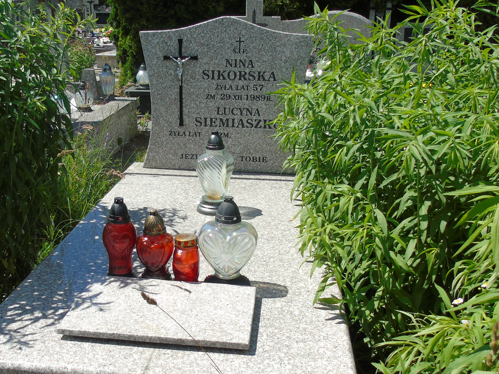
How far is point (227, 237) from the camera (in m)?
1.717
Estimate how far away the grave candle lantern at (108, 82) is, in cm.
546.7
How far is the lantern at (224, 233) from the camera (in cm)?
177.3
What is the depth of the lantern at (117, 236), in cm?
180.8
